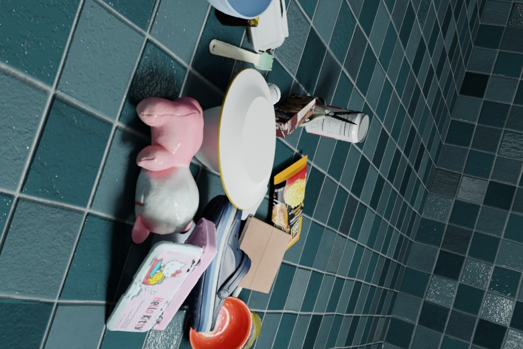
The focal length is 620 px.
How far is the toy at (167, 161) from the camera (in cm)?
89.0
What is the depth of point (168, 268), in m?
0.868
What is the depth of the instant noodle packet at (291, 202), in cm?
139.7
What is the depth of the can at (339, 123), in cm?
138.2
